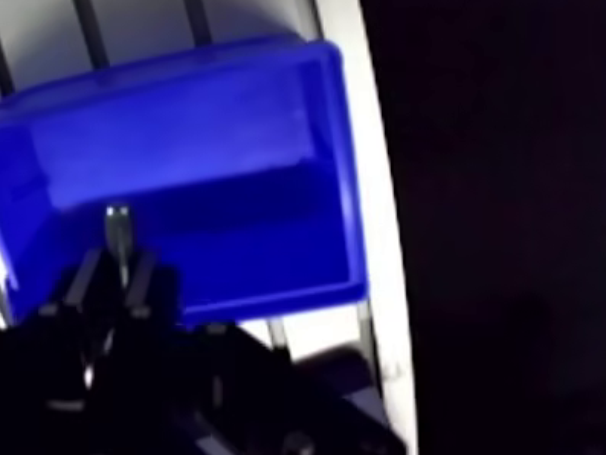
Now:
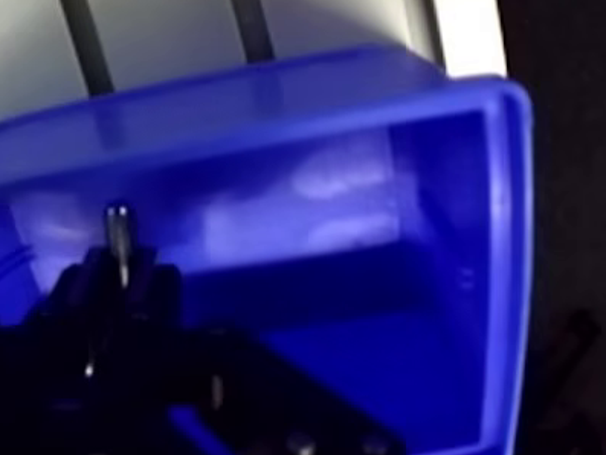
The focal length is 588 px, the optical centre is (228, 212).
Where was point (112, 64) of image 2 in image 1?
[109, 50]
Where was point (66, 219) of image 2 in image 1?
[74, 154]
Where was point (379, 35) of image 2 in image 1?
[281, 28]
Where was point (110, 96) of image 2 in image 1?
[107, 69]
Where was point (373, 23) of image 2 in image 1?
[277, 21]
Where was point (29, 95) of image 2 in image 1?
[52, 69]
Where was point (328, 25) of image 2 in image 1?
[248, 22]
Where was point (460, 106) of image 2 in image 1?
[304, 59]
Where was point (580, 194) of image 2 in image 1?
[522, 185]
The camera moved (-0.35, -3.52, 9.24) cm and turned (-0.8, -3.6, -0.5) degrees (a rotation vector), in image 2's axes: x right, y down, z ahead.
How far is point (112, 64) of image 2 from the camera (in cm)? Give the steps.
Match in image 1: (109, 50)
Lens distortion: too large to triangulate
Depth by eye ~ 17.2 cm
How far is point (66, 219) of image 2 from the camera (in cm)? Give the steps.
Match in image 1: (74, 154)
Lens distortion: small
With the camera's turn undone = (74, 154) rotated by (0.8, 3.6, 0.5) degrees = (113, 145)
Shift in y = 145 - 219 = -74 px
Pixels from centre = 145 - 212 = -67 px
Depth = (focal length * move down - pixels from centre * move ahead) / shift = (588 * (-3.52) - (-67) * 9.24) / (-74) = (-2069.76 - (-619.08)) / (-74) = -1450.68 / (-74) = 19.6 cm
